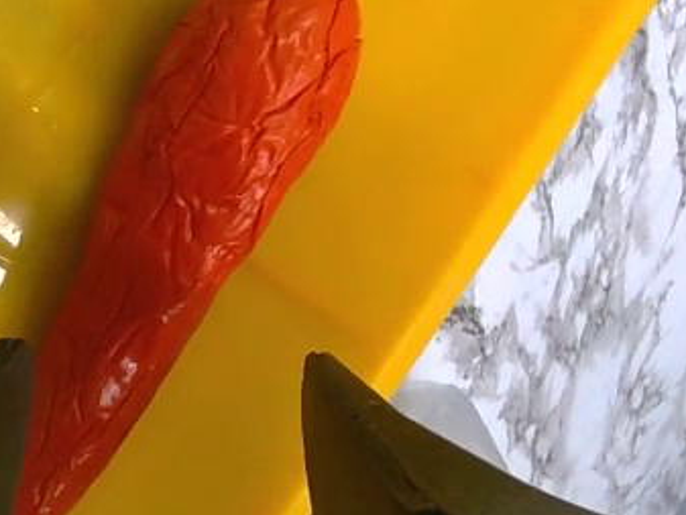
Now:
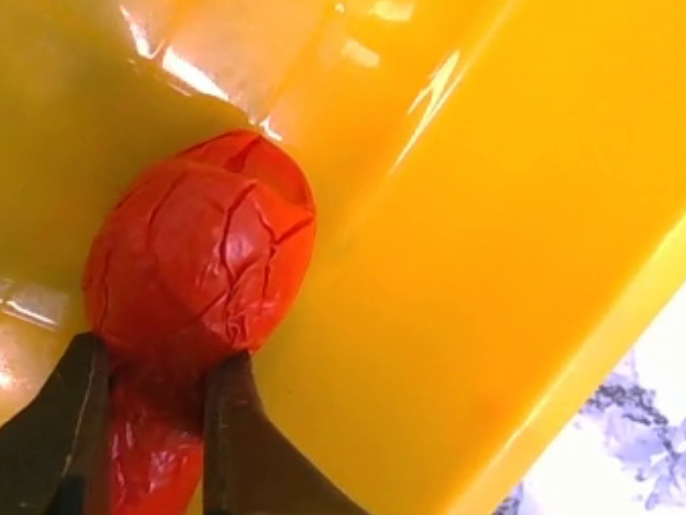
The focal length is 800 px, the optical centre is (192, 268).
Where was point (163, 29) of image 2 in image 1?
hidden
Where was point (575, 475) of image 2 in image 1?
[432, 378]
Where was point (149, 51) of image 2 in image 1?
hidden
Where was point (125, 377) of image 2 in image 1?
moved
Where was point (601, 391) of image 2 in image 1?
[453, 312]
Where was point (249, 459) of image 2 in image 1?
on the gripper
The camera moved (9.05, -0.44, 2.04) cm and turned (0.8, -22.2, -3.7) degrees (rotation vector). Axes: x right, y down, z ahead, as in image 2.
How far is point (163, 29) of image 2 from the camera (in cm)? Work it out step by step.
Same point in image 1: hidden, so can't triangulate
Depth by eye ~ 14.2 cm
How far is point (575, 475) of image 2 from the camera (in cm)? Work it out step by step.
Same point in image 1: (432, 378)
Lens distortion: small
Corrected for the turn = (432, 378) rotated by (-0.8, 22.2, 3.7) degrees = (828, 447)
Shift in x = 828 - 575 = 253 px
Pixels from centre = 828 - 192 = 636 px
Depth = (focal length * move right - pixels from centre * move ahead) / shift = (800 * 9.05 - 636 * 2.04) / 253 = (7240 - 1297.44) / 253 = 5942.56 / 253 = 23.5 cm
